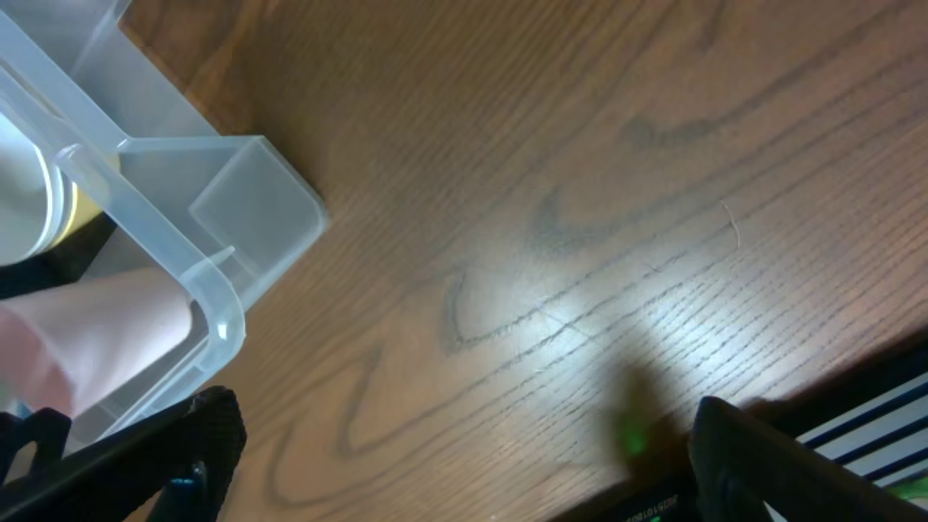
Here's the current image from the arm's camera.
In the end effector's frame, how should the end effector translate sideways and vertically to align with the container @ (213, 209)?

left 16.1 cm, down 2.6 cm

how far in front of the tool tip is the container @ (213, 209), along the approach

21.7 cm

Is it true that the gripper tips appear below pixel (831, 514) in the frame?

no

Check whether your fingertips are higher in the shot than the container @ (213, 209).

no

